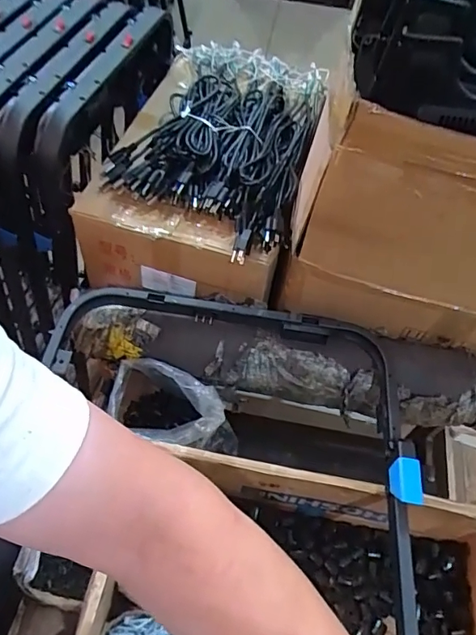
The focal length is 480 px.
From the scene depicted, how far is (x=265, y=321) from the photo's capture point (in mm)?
742

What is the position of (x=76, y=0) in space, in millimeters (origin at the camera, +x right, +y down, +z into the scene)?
(-317, -621, 950)

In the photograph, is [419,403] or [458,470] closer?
[419,403]

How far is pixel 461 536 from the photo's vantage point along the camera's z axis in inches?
28.82

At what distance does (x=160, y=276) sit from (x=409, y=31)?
533 millimetres

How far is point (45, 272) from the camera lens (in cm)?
91.8

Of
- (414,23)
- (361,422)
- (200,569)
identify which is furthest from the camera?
(361,422)

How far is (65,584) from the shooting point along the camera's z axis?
0.70 meters

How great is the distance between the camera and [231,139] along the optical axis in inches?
34.94

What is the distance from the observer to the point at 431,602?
69.6cm

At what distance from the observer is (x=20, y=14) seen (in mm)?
898

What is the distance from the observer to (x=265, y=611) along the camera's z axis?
31.5cm

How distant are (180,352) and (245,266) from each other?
0.17m

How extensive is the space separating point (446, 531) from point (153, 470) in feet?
1.87

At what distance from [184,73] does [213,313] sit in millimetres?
637

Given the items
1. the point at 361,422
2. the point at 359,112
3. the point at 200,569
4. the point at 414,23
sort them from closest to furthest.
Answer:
1. the point at 200,569
2. the point at 414,23
3. the point at 359,112
4. the point at 361,422

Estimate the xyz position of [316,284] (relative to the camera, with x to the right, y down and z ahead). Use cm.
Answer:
(12.2, -5.1, 74.8)

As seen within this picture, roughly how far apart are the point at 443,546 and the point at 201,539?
577 mm

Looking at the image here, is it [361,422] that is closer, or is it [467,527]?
[467,527]

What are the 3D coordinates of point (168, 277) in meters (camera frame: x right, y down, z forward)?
(-0.121, -0.070, 0.848)

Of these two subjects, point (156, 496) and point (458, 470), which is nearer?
point (156, 496)

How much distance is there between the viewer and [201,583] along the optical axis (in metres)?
0.32

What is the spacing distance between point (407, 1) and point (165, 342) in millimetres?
535
